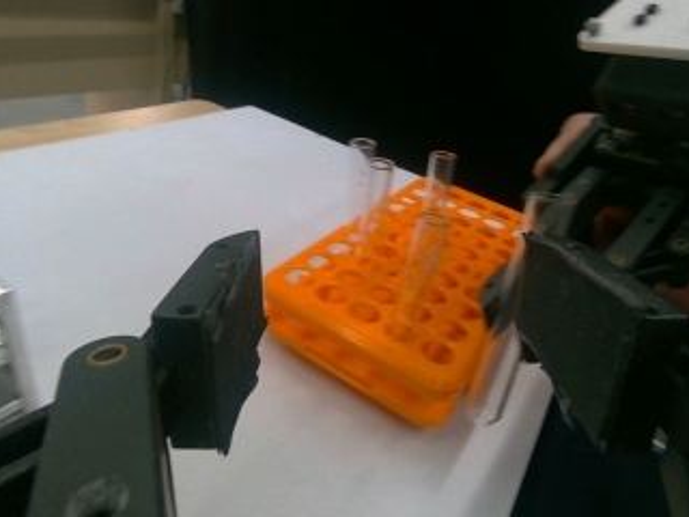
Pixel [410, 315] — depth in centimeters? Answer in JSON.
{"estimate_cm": 25.6}
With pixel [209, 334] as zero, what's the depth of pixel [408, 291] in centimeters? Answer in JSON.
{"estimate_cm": 17.3}
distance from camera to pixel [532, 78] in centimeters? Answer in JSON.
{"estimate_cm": 100.5}
